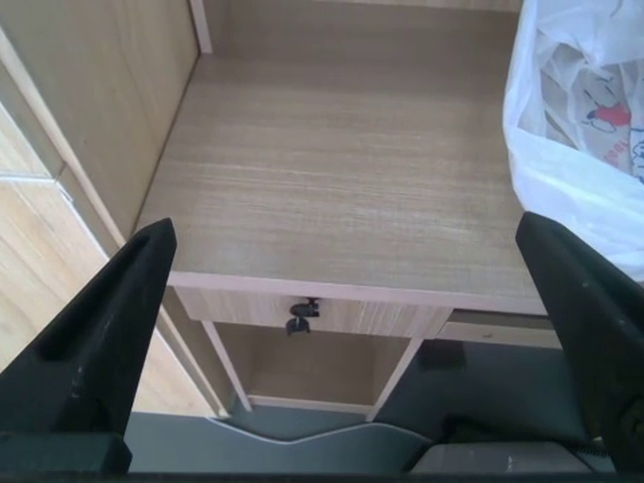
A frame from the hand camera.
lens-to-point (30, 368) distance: 76 millimetres
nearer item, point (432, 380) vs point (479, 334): point (479, 334)
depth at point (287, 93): 529 millimetres
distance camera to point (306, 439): 951 millimetres
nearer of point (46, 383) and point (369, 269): point (46, 383)
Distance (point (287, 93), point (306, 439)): 743 millimetres
